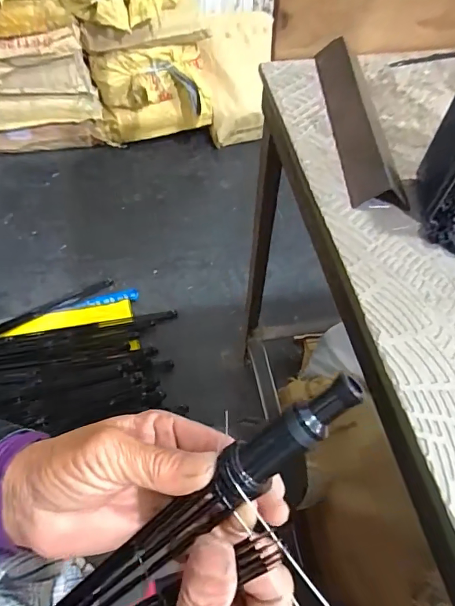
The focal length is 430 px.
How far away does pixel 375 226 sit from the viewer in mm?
367

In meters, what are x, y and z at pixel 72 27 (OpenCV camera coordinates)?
(-0.514, -0.916, 1.420)

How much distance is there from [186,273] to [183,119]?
68.0 centimetres

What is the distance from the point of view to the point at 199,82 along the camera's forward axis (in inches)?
63.31

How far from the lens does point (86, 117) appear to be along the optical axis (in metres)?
1.60

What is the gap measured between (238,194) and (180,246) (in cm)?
33.7

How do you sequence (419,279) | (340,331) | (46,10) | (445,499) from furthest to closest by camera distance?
(46,10), (340,331), (419,279), (445,499)

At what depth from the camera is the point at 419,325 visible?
1.032ft

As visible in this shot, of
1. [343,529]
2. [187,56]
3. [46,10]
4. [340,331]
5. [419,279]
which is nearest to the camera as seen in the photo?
[419,279]

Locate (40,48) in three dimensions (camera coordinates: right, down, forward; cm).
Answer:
(-59.6, -81.2, 136.1)

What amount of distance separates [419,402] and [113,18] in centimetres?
144.8

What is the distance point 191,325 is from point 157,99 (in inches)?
35.10

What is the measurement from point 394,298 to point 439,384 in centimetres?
7.1

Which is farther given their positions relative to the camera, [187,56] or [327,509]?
[187,56]

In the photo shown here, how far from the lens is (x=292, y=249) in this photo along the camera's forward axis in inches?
50.58

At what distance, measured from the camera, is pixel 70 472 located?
0.19m

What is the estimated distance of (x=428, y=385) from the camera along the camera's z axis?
0.951 ft

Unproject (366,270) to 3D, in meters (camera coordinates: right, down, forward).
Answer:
(0.111, -0.026, 0.341)

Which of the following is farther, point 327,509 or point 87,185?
point 87,185

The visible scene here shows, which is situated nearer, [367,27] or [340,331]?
[367,27]

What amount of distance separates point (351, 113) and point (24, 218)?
135.5cm

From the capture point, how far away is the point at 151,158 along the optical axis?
1656 mm

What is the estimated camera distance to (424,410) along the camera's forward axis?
0.920 feet
